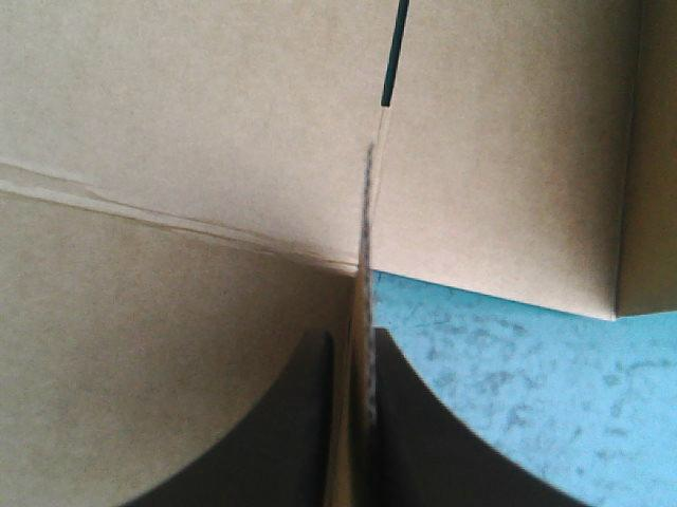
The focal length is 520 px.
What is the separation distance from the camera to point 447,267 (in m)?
0.200

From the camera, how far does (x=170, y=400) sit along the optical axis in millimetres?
164

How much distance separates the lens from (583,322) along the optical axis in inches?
8.51

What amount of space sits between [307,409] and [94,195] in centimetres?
11.5

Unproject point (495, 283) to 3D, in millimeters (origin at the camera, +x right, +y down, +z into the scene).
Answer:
(62, 22, 206)

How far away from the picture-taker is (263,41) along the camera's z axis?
0.190 m

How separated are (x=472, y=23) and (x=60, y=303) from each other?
0.612ft

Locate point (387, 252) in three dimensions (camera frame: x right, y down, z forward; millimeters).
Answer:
(19, 9, 193)

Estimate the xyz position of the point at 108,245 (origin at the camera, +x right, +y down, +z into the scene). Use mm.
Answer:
(-72, 5, 164)

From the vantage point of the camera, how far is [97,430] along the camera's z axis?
15.7cm

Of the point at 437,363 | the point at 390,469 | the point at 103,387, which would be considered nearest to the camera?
the point at 390,469

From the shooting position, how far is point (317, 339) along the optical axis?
111 millimetres

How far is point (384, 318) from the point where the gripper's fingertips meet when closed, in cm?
6.9

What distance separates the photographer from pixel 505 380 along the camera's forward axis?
201 millimetres

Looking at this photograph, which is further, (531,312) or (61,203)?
(531,312)

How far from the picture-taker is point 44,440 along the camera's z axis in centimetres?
15.2

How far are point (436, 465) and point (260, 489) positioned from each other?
2.3cm

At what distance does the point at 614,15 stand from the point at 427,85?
0.109 m

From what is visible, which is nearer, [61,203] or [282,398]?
[282,398]

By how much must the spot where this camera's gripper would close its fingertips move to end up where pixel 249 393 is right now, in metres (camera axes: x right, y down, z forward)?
(-0.030, 0.022, 0.049)

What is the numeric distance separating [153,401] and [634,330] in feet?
0.632

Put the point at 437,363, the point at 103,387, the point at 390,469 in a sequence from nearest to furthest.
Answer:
the point at 390,469
the point at 103,387
the point at 437,363

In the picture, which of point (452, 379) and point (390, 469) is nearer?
point (390, 469)

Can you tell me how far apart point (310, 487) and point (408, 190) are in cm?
14.6

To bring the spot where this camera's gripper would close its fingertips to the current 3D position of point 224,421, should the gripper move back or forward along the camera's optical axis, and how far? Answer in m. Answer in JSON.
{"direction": "forward", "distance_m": 0.046}

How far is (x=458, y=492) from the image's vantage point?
6.1 cm

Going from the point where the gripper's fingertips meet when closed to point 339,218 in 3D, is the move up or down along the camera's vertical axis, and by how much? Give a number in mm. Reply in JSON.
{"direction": "up", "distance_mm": 36}
